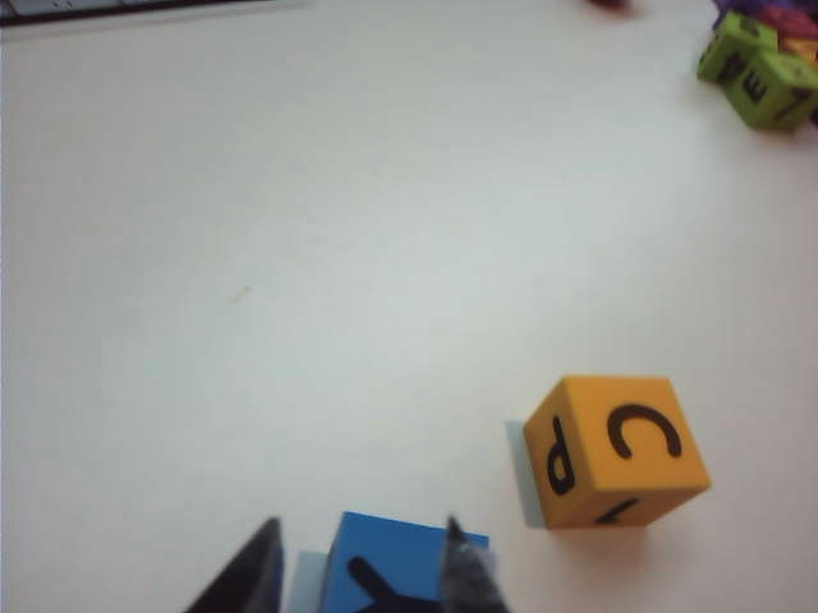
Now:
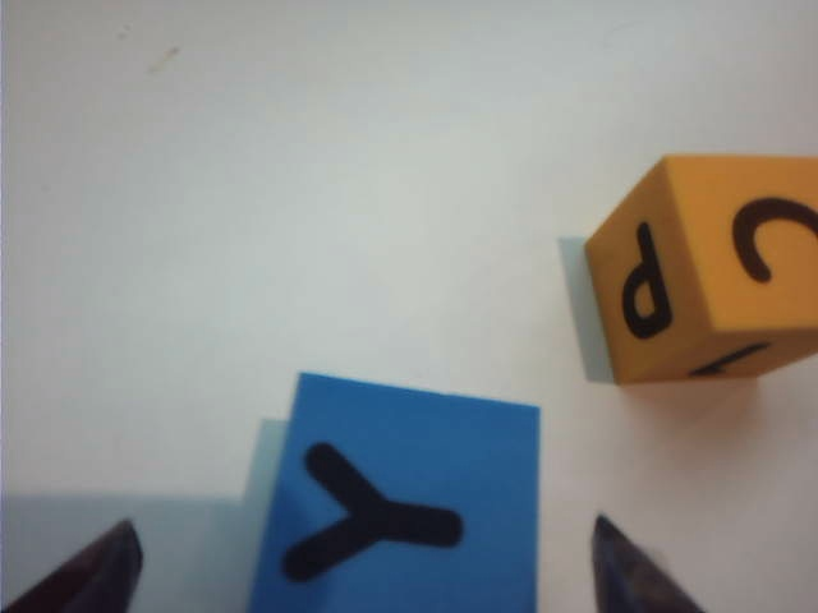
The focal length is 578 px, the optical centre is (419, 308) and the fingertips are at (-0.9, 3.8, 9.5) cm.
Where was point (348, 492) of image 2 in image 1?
[373, 588]
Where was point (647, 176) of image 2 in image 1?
[555, 387]
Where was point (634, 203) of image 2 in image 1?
[550, 403]
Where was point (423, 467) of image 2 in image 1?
[418, 573]
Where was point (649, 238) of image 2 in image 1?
[560, 426]
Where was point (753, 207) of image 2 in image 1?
[619, 410]
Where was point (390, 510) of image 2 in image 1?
[398, 600]
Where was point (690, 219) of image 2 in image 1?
[581, 417]
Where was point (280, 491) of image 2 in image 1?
[332, 587]
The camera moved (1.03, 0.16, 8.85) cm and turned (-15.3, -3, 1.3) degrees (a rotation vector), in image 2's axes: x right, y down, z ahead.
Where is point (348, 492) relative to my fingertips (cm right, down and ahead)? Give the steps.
Same point in image 1: (373, 588)
Lens distortion: small
With the camera's turn undone = (373, 588) rotated by (15.3, 3, -1.3) degrees = (410, 416)
Parallax in y = 416 − 492 = -76 px
Pixels from centre = 416 − 308 = 108 px
Depth = (focal length × move down − pixels from centre × move ahead) / parallax = (578 × 0.16 − 108 × 8.85) / (-76) = (92.48 − 955.8) / (-76) = -863.32 / (-76) = 11.4 cm
Right of the camera = (x − centre x) × depth / focal length = (348 − 419) × 11.4 / 578 = -1.4 cm
Down from the camera = (y − centre y) × depth / focal length = (492 − 308) × 11.4 / 578 = 3.6 cm
From the fingertips = (right, down, depth) − fingertips = (-1.4, 3.6, 11.4) − (-0.9, 3.8, 9.5) = (-0.5, -0.2, 1.9) cm
Between the fingers? no
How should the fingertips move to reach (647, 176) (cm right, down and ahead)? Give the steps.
Same point in image 1: (555, 387)
Lens distortion: small
With the camera's turn undone = (555, 387) rotated by (15.3, 3, -1.3) degrees = (588, 228)
Parallax in x = 588 − 647 = -59 px
Pixels from centre = 588 − 419 = 169 px
Depth = (focal length × move right − pixels from centre × move ahead) / parallax = (578 × 1.03 − 169 × 8.85) / (-59) = (595.34 − 1495.65) / (-59) = -900.31 / (-59) = 15.3 cm
Right of the camera = (x − centre x) × depth / focal length = (647 − 419) × 15.3 / 578 = 6.0 cm
Down from the camera = (y − centre y) × depth / focal length = (176 − 308) × 15.3 / 578 = -3.5 cm
From the fingertips = (right, down, depth) − fingertips = (6.0, -3.5, 15.3) − (-0.9, 3.8, 9.5) = (6.9, -7.3, 5.8) cm
Between the fingers? no
